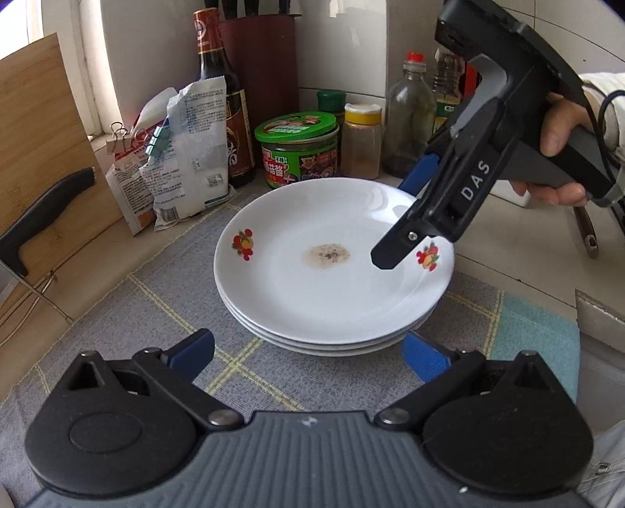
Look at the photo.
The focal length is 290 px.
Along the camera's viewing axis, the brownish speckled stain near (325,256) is 24 cm out.
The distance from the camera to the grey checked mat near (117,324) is 22 cm.
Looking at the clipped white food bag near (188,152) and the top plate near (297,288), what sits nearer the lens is the top plate.
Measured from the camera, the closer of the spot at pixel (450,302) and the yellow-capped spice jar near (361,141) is the spot at pixel (450,302).
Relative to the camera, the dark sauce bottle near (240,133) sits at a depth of 33 cm.
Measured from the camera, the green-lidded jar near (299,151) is 31 cm away.
